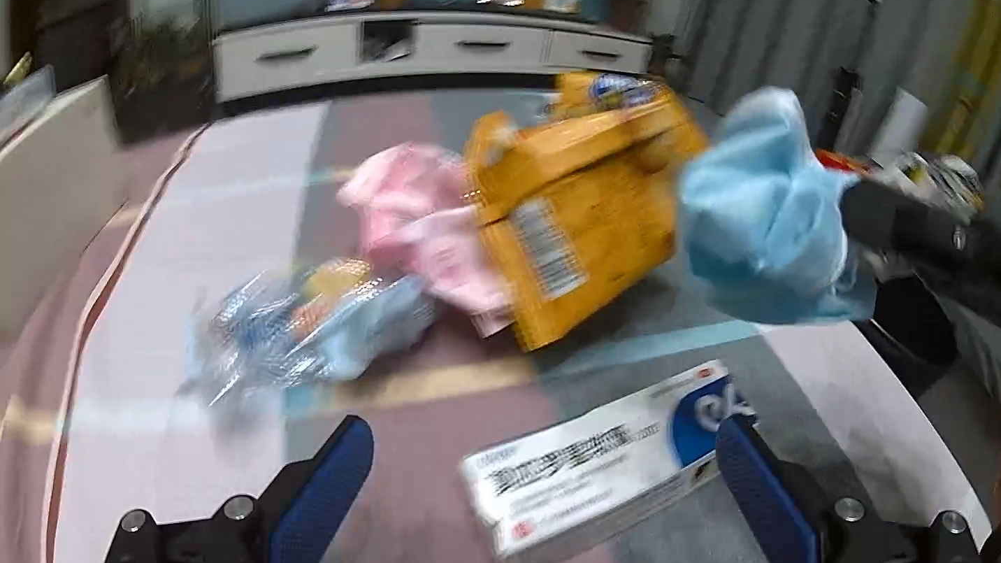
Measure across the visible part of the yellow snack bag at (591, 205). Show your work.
Actual size ≈ 8.2 cm
Edge pixels: (545, 122), (636, 283)
Size in pixels = √((636 − 545)² + (283 − 122)²) = 185 px
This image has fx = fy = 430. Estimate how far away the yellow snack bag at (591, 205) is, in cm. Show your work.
Distance = focal length × actual size ÷ size in pixels = 430 × 8.2 ÷ 185 = 19.1 cm
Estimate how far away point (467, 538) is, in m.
0.14
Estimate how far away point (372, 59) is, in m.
1.47
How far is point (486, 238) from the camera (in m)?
0.17
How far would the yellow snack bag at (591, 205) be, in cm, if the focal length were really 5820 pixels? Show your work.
Distance = focal length × actual size ÷ size in pixels = 5820 × 8.2 ÷ 185 = 258.0 cm
